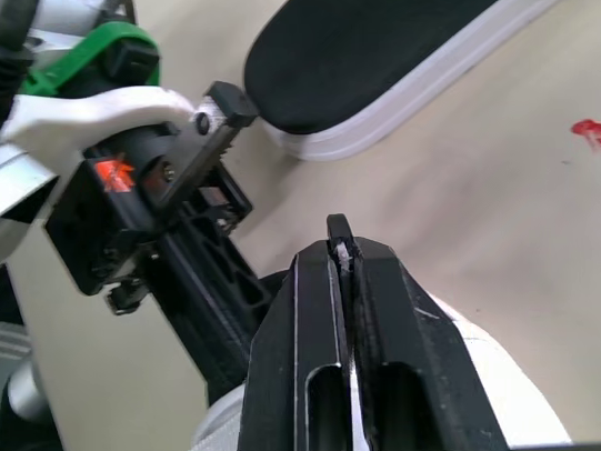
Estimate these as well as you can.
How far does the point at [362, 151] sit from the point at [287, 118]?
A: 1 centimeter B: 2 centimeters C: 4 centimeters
C
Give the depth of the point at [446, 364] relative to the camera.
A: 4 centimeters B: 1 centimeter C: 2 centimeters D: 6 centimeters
D
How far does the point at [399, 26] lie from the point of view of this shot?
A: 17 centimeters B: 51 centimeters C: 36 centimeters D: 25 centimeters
A
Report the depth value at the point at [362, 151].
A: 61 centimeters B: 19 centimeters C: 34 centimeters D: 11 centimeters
B
